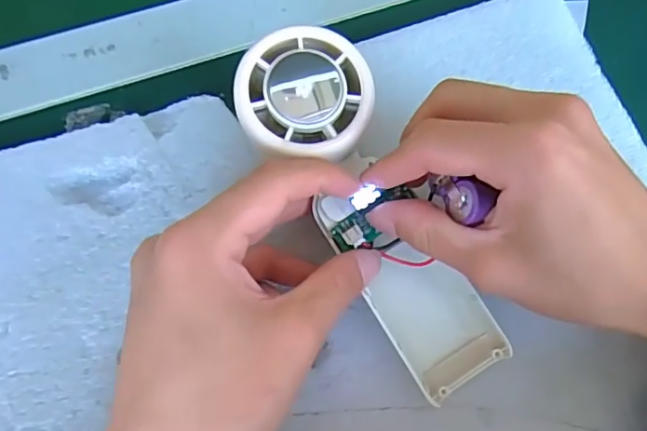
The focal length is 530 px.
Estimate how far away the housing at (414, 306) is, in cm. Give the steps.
Opposite edges: (266, 35), (490, 366)
True span ≈ 16.8 cm
Apparent span = √((490 − 266)² + (366 − 35)²) = 400 px
Depth = focal length × true span / apparent span = 530 × 16.8 / 400 = 22.3 cm
